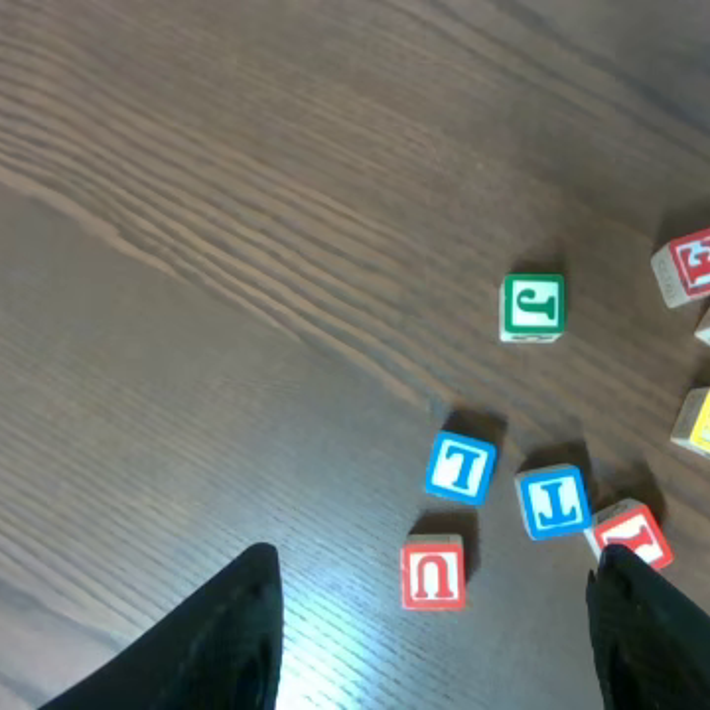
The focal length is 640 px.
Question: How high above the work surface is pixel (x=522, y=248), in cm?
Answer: Pixel (x=522, y=248) is 0.0 centimetres above the work surface.

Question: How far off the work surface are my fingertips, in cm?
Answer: The tool tip's height over the work surface is 25.0 centimetres.

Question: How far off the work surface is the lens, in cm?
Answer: The lens's height over the work surface is 34.8 centimetres.

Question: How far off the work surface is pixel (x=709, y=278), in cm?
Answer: Pixel (x=709, y=278) is 3.0 centimetres above the work surface.

